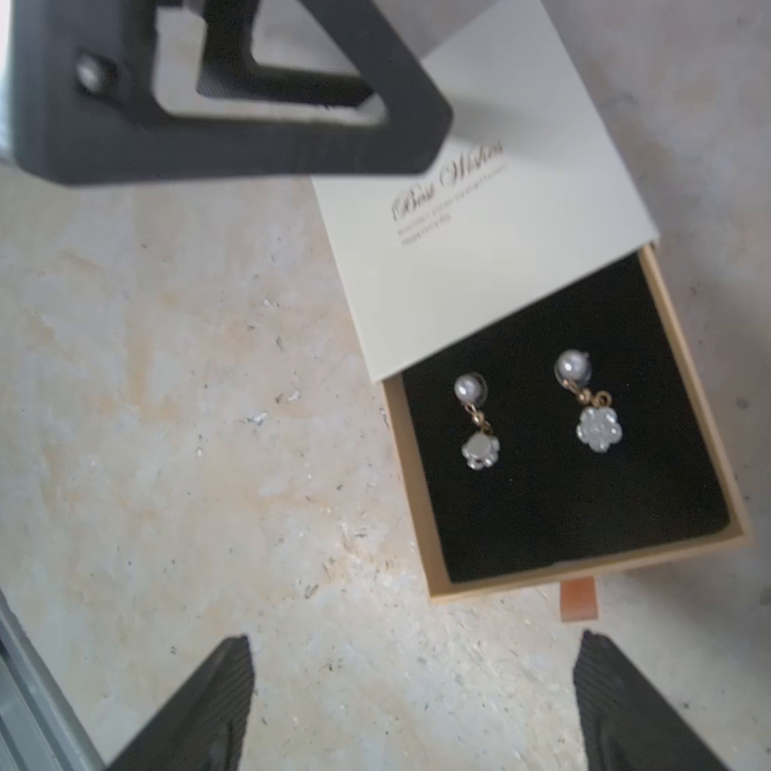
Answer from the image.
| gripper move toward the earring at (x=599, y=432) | Right: 51 millimetres, then up: 15 millimetres, then forward: 52 millimetres |
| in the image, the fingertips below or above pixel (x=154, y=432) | Below |
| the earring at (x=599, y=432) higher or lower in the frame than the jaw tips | Higher |
